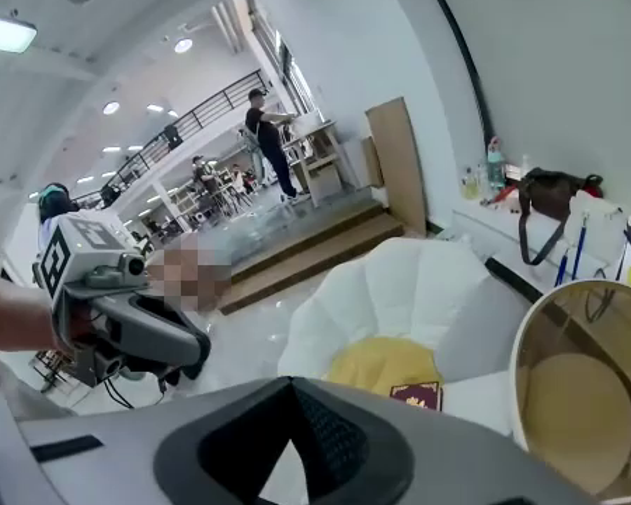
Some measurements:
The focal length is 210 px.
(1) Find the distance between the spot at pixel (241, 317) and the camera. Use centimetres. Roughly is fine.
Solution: Roughly 169 centimetres.
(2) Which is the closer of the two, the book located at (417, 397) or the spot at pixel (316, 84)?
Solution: The book located at (417, 397) is in front.
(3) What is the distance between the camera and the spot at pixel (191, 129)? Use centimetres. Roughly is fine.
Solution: 588 centimetres from the camera.
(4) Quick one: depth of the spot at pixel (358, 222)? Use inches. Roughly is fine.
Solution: The camera is 80 inches from the spot at pixel (358, 222).
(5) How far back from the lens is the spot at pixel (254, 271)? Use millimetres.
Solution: It's roughly 2027 millimetres from the lens.
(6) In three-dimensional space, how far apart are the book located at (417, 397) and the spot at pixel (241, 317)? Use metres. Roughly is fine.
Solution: It comes to 1.53 metres.
